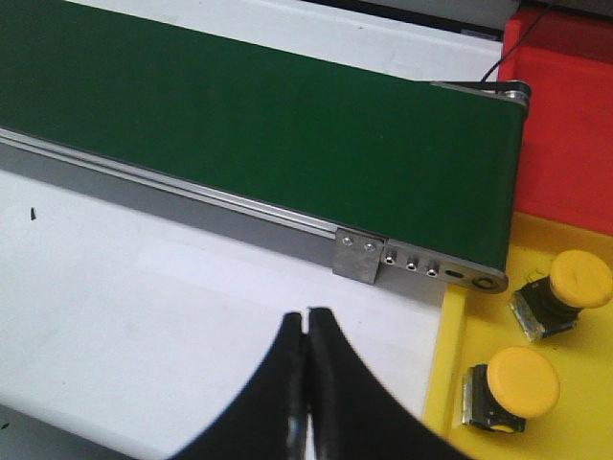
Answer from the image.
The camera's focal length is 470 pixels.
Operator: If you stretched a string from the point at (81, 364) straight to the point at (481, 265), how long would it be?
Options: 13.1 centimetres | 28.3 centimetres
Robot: 28.3 centimetres
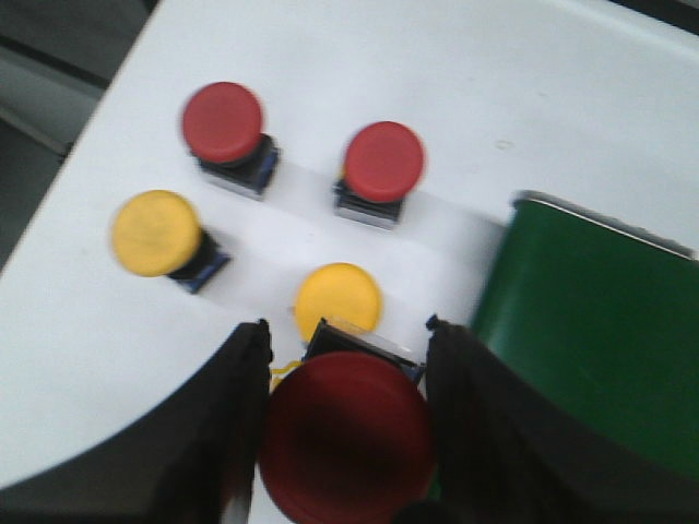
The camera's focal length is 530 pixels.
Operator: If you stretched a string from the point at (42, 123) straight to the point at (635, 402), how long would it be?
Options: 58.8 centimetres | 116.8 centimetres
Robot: 116.8 centimetres
